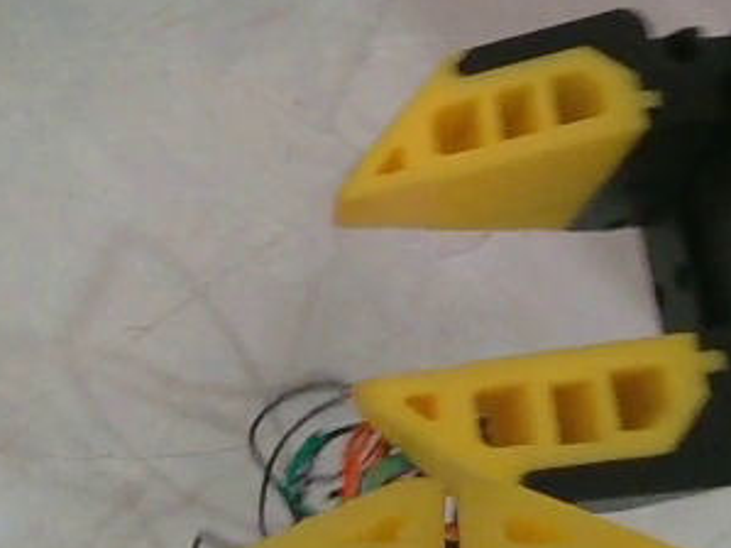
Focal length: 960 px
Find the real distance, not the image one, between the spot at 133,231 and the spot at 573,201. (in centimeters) Around 16.6cm.
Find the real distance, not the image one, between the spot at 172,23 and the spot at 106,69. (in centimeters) Around 2.8cm.
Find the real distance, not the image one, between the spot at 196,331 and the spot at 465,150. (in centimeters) Around 16.2cm.
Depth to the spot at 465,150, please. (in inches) Around 7.2in.
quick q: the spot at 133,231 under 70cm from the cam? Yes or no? Yes.
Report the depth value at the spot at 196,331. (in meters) Around 0.320m.
